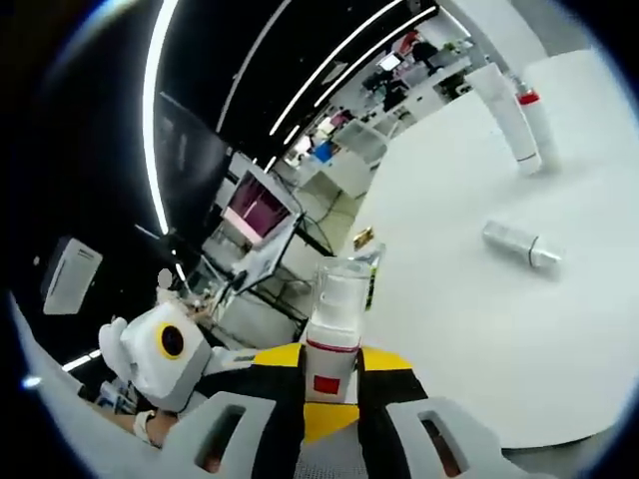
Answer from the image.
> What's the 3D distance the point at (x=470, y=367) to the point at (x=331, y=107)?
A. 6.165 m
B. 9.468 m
A
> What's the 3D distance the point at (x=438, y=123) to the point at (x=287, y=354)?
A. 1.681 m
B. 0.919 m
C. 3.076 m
B
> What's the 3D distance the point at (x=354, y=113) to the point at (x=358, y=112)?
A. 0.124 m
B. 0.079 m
A
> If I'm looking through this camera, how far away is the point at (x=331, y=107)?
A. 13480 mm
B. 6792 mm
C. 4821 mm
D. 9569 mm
C
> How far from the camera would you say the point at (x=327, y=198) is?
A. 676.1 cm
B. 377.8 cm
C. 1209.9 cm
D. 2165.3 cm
B
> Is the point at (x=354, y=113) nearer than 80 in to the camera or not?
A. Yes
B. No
B
